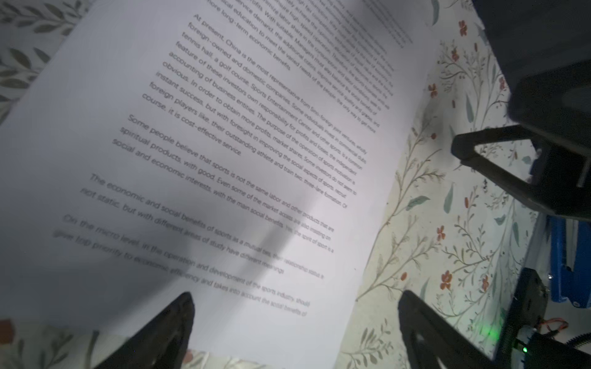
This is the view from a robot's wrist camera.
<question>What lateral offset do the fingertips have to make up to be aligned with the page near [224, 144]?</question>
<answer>Roughly 0.040 m left for the page near [224, 144].</answer>
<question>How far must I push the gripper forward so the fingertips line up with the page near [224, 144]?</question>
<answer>Roughly 0.057 m ahead of the tips.</answer>
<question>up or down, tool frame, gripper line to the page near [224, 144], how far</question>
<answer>Move 0.053 m up.</answer>
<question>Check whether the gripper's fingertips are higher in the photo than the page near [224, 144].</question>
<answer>No.</answer>
